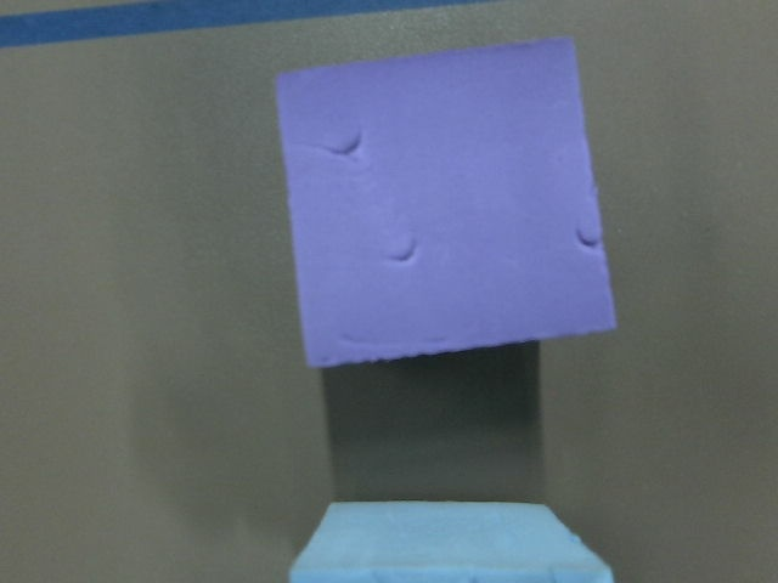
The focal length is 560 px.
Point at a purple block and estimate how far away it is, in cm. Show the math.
Pixel: (446, 231)
Edges: (291, 221), (593, 182)
Size in pixels = √((593 − 291)² + (221 − 182)²) = 305 px
Actual size ≈ 6.0 cm
Distance from the camera = focal length × actual size ÷ size in pixels = 560 × 6.0 ÷ 305 = 11.0 cm
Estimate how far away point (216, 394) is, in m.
0.171
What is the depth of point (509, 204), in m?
0.111
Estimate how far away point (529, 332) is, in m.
0.110
